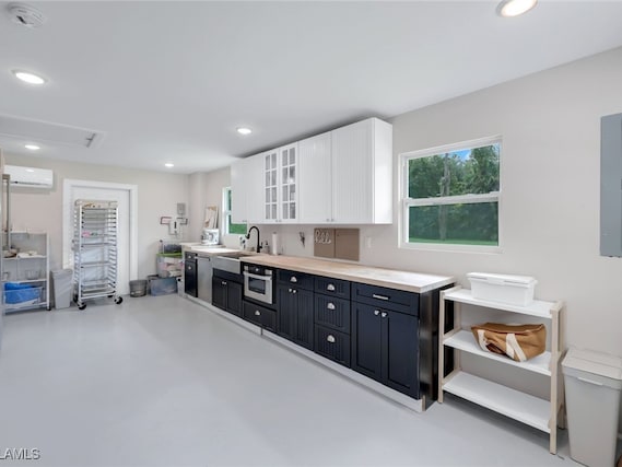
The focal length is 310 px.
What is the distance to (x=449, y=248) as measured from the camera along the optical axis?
2.74 m

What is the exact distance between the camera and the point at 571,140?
208cm

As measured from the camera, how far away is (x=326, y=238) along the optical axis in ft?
12.5

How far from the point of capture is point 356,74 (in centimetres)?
226

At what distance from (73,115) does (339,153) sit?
266 centimetres

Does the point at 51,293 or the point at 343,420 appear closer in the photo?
the point at 343,420

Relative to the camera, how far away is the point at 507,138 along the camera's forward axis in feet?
7.77

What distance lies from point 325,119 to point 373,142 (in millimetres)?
610

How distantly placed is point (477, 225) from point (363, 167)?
3.67ft

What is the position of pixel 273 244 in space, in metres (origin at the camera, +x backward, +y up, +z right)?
(-4.54, -0.16, -0.54)

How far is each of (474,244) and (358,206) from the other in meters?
1.07

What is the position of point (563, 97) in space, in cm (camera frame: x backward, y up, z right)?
(-210, 92, 172)

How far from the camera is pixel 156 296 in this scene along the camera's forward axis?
231 inches

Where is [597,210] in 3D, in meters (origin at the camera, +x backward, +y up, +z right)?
(-1.98, 0.15, 1.83)

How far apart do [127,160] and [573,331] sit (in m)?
6.04

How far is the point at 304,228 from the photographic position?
4.17 metres

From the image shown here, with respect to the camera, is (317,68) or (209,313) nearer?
(317,68)

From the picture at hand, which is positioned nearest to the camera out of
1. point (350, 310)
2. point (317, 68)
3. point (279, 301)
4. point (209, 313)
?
point (317, 68)

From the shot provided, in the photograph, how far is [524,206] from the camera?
2284mm

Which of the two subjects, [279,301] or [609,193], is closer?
[609,193]

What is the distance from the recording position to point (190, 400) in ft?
7.92

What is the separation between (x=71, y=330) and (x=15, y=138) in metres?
2.49

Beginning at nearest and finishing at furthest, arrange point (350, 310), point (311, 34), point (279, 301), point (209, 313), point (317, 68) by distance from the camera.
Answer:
point (311, 34) < point (317, 68) < point (350, 310) < point (279, 301) < point (209, 313)
